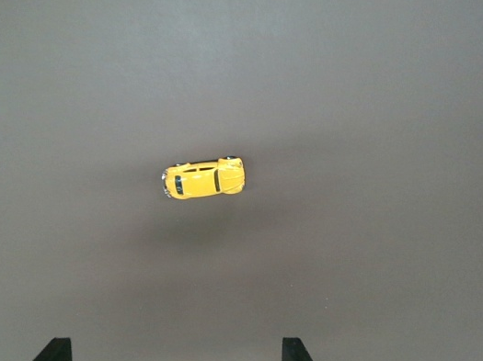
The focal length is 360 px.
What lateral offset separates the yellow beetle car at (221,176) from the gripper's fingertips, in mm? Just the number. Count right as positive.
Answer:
+36
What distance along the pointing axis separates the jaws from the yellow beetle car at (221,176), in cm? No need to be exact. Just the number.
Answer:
31
